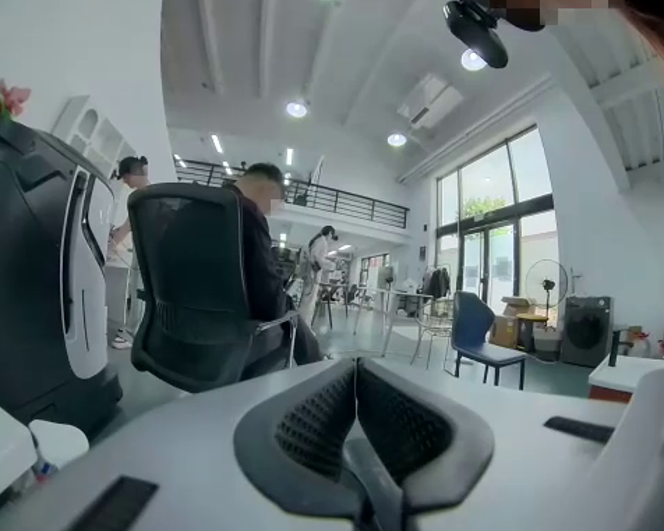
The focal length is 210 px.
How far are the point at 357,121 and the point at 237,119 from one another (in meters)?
3.756

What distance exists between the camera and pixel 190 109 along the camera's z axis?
16.073 feet

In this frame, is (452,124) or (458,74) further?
(452,124)

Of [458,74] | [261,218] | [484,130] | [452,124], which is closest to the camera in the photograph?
[261,218]

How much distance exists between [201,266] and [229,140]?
7.271m

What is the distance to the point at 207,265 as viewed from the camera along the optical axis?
54.3 centimetres

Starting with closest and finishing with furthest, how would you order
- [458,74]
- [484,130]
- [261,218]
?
[261,218] < [458,74] < [484,130]

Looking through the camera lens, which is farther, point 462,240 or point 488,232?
point 462,240

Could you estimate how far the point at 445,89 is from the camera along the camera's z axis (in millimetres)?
3677

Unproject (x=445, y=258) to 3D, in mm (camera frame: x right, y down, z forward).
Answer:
(3318, -190, 5635)

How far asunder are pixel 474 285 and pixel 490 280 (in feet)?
1.493

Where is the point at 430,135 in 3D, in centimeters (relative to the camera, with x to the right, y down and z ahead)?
(302.2, -410.6, 552.4)

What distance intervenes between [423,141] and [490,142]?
2.133 metres

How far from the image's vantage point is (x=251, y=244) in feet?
1.935

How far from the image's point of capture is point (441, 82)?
358.1 centimetres

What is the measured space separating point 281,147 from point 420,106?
14.274ft

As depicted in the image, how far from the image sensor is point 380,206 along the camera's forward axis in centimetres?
717.6

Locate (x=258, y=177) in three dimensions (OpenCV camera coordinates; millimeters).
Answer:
(-312, -365, 832)

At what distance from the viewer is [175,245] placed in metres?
0.542

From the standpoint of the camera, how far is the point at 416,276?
21.084 ft

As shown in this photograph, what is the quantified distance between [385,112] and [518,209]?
15.160 ft

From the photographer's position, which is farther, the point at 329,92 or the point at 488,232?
the point at 329,92

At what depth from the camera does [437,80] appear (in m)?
3.543
